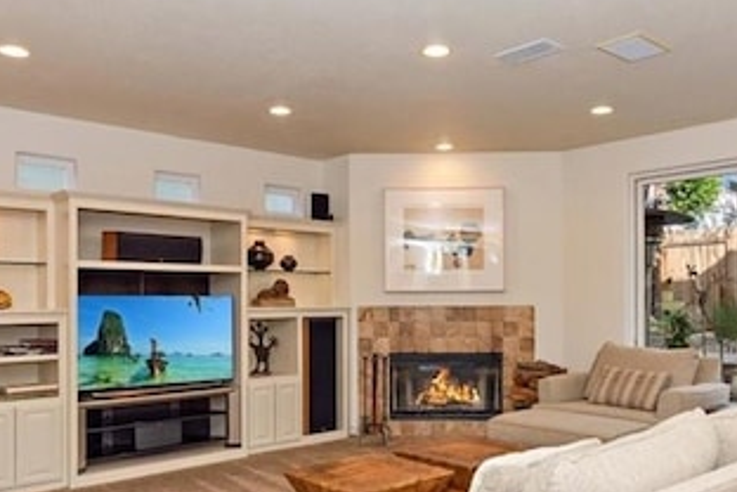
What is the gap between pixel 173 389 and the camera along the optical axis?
5409mm

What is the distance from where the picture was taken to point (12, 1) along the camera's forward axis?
342 centimetres

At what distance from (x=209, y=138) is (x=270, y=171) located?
73 centimetres

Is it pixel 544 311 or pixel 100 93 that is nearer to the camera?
pixel 100 93

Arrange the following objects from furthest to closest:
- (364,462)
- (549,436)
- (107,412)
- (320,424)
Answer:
1. (320,424)
2. (107,412)
3. (549,436)
4. (364,462)

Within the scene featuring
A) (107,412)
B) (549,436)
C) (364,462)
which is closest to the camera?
(364,462)

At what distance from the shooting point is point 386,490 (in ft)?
9.81

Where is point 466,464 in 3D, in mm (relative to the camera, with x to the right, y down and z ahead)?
(481, 1069, 3417)

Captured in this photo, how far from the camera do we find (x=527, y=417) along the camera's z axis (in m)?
4.81

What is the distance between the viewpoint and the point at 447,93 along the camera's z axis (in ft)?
15.5

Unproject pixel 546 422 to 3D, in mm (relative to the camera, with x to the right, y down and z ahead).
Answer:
(1189, 1174, 4655)

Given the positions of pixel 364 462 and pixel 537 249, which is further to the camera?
pixel 537 249

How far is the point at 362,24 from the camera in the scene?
3.62m

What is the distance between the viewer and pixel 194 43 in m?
3.94

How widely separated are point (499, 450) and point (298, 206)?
383 cm

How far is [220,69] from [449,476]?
104 inches

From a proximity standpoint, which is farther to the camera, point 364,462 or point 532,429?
point 532,429

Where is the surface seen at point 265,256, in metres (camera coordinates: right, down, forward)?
(-0.87, 0.11, 6.29)

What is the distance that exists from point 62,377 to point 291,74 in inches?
98.3

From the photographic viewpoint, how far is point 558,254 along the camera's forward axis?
647cm

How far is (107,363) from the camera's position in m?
5.13

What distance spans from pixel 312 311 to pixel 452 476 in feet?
10.1

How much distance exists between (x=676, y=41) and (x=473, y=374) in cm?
358
